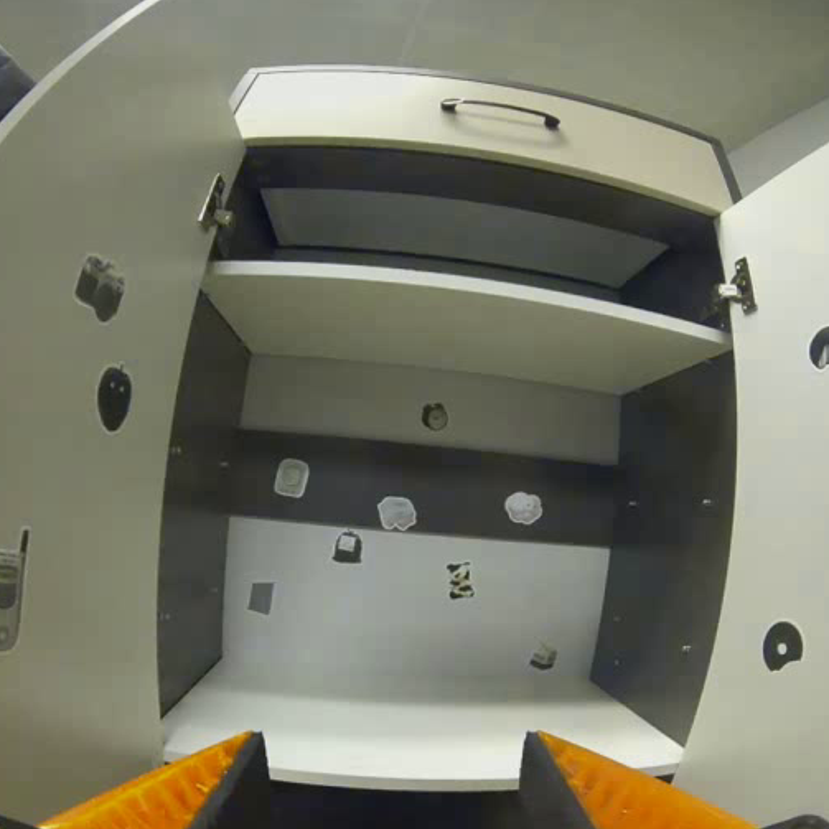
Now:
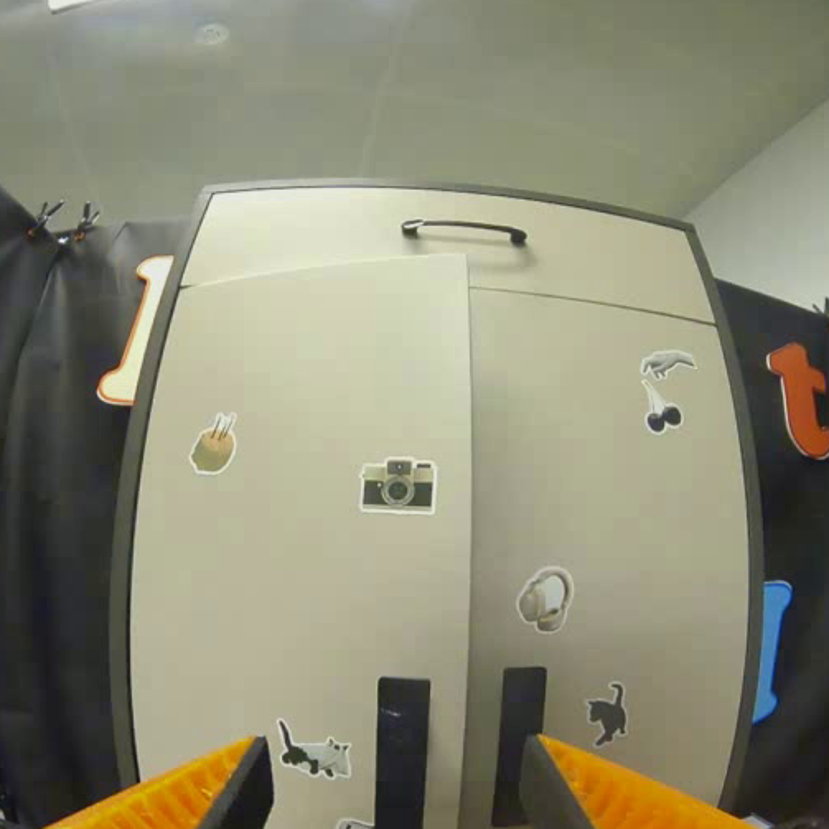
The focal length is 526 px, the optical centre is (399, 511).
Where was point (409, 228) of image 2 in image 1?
[448, 105]
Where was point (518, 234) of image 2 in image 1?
[551, 119]
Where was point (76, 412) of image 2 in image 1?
hidden
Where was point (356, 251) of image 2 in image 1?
[398, 122]
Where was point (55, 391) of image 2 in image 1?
hidden
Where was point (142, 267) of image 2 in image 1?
hidden
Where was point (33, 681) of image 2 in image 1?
hidden
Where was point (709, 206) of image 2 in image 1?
[739, 158]
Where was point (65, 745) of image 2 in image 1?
hidden
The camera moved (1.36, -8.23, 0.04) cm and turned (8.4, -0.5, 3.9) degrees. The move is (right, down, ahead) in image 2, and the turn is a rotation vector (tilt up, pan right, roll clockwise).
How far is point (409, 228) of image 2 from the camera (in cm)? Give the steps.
Match in image 1: (448, 105)
Lens distortion: too large to triangulate
Depth by eye ≈ 39.5 cm
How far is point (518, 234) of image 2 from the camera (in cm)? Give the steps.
Match in image 1: (551, 119)
Lens distortion: too large to triangulate
Depth by eye ≈ 39.3 cm
